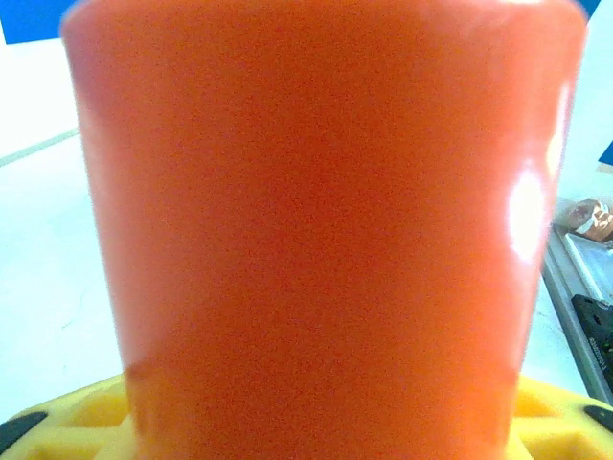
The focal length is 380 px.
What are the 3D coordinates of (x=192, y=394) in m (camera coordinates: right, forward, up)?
(-0.017, 0.056, -0.024)

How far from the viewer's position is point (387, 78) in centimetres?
4.4

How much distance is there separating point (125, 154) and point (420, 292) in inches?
1.69

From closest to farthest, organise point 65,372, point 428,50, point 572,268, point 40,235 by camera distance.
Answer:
point 428,50 < point 65,372 < point 40,235 < point 572,268

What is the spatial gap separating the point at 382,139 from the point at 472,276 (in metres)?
0.02

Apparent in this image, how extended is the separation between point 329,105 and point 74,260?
39.9 centimetres

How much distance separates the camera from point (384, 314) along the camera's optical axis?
2.01 inches

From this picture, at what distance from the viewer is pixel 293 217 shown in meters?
0.05

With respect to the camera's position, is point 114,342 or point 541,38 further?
point 114,342

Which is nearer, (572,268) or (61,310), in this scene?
(61,310)

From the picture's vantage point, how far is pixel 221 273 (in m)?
0.05

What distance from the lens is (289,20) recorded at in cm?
4.3

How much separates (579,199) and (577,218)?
38 mm

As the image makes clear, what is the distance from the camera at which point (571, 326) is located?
44.9 cm

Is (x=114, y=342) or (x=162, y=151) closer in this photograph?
(x=162, y=151)

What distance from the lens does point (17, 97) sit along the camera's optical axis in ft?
1.56

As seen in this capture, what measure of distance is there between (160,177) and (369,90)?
0.093 feet

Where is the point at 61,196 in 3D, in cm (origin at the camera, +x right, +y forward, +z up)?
(-28.9, 44.0, 3.8)

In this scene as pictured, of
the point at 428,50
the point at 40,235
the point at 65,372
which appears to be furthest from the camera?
the point at 40,235

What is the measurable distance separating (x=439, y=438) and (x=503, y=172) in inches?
1.53

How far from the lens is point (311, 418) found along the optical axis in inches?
2.12

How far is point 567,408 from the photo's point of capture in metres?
0.06

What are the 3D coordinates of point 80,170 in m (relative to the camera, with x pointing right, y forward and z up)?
(-0.297, 0.491, 0.078)
